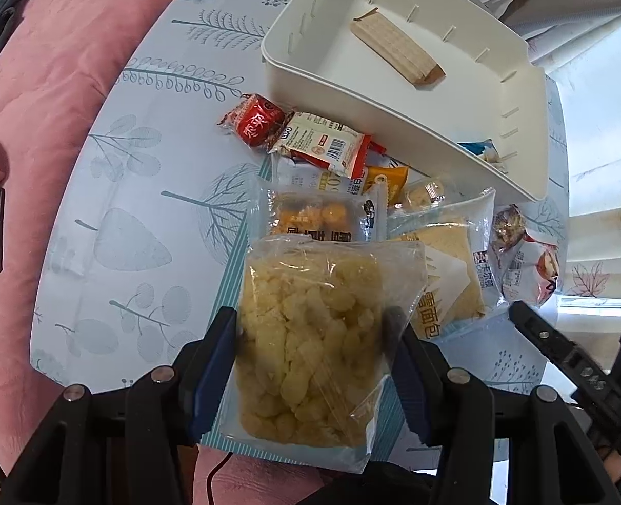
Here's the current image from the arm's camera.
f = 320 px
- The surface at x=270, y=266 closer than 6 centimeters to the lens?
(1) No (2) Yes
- (1)
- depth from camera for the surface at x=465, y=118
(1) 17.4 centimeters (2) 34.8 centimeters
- (2)
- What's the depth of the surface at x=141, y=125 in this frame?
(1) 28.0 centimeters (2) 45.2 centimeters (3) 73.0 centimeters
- (1)
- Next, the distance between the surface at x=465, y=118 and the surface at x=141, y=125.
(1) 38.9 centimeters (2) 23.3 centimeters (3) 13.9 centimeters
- (1)
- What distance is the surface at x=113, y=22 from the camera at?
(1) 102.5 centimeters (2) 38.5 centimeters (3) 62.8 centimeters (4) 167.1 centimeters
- (2)
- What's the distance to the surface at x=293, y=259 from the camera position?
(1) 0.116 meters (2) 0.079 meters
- (1)
